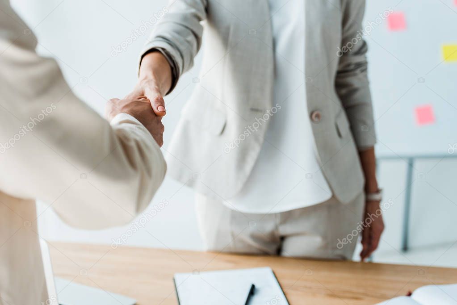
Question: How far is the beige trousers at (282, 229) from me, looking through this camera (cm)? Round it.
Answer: 138

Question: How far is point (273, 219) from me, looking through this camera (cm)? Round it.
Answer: 137

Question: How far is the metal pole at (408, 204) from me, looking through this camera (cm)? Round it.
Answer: 276

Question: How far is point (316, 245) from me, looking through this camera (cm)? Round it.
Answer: 139

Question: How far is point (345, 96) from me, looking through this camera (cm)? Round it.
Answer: 154

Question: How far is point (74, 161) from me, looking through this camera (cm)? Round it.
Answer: 81

